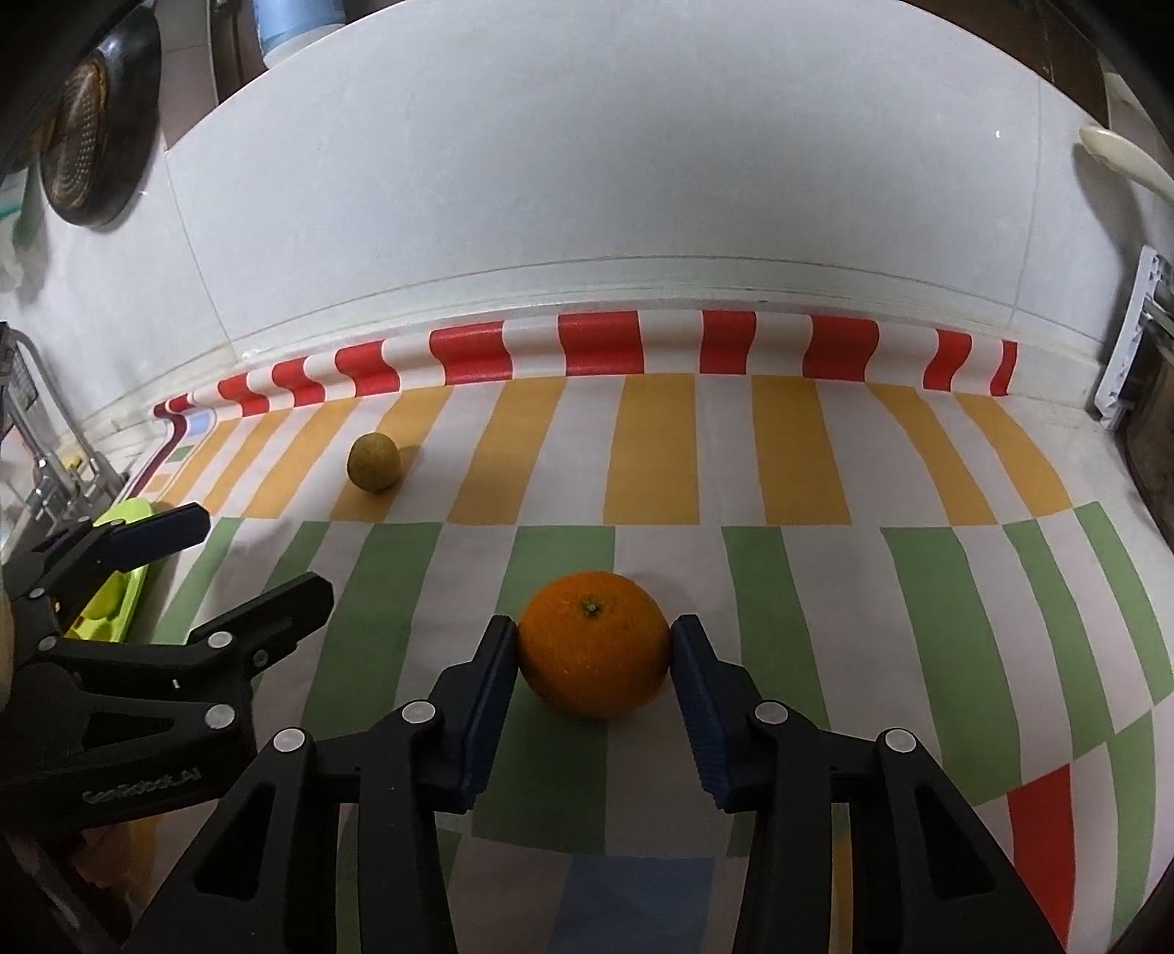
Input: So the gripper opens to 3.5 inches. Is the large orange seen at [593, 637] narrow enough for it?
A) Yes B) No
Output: A)
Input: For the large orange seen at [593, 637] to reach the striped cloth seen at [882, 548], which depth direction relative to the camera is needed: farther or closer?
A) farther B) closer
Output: A)
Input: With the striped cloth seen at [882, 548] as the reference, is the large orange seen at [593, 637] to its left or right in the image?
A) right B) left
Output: B)
